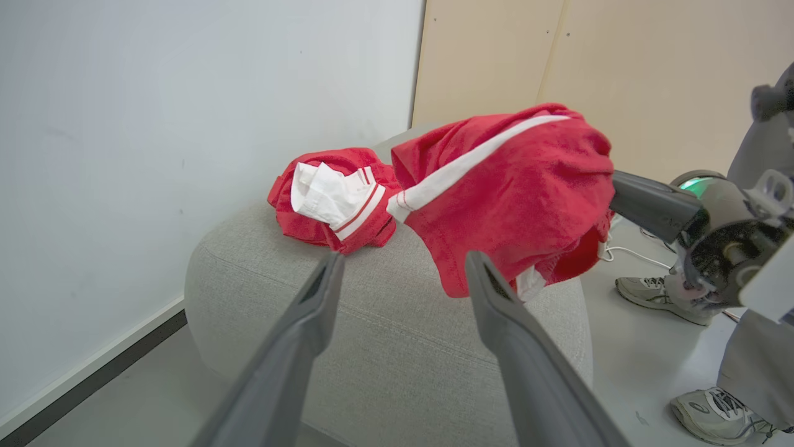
Prompt: Planning a pinch grasp on the clothing seen at (503, 174): how wide is it? (Unit: millimeters) Just the number.
Response: 119

Prompt: Which one is more in the foreground, the light grey seat or the clothing seen at (503, 174)?
Response: clothing

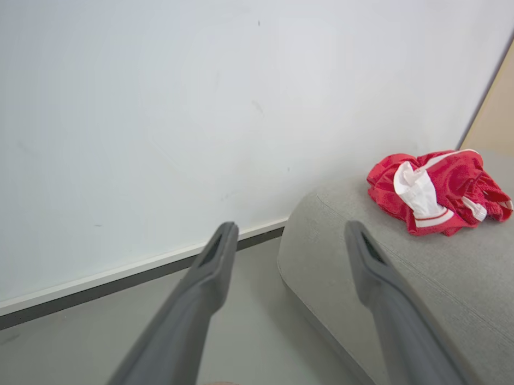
Prompt: Which one is more in the foreground, the clothing or the dark baseboard seen at (7, 320)?
Response: clothing

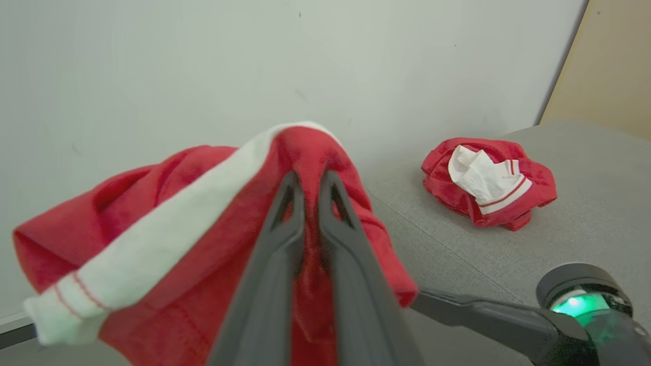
Prompt: Which one is more in the foreground, the light grey seat or the clothing seen at (486, 181)?
Response: clothing

